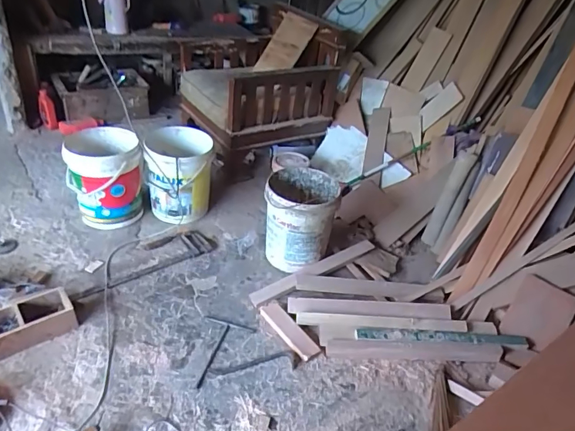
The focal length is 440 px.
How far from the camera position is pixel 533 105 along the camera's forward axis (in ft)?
6.214

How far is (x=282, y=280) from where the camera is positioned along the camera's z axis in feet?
5.909

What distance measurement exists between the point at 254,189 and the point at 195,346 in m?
1.107

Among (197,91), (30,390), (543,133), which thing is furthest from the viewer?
(197,91)

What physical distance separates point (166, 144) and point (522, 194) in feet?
5.243

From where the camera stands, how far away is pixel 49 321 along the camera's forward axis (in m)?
1.489

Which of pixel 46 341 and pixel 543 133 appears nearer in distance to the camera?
pixel 46 341

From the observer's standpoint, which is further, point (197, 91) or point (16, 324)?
point (197, 91)

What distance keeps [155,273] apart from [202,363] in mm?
472

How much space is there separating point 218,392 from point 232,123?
1.239 m

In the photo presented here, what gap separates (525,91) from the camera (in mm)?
1986

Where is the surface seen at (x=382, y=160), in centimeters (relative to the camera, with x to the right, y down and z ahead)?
(52.8, -30.5, 245.1)

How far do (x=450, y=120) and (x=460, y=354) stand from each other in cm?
134.2

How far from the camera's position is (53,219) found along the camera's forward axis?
1962mm

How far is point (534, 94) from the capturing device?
6.198 ft

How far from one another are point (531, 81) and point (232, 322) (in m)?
1.673

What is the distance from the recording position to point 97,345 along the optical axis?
58.88 inches

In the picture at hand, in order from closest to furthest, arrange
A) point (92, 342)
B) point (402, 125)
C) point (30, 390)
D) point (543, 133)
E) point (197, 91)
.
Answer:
point (30, 390) < point (92, 342) < point (543, 133) < point (197, 91) < point (402, 125)

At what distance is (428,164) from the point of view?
239.0cm

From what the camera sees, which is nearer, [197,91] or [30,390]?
[30,390]

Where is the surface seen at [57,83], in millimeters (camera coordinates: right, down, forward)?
(-1300, -749, 2550)

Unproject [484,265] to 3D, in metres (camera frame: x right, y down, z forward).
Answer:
(0.833, 0.210, 1.849)

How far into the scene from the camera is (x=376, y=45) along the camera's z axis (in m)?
2.613
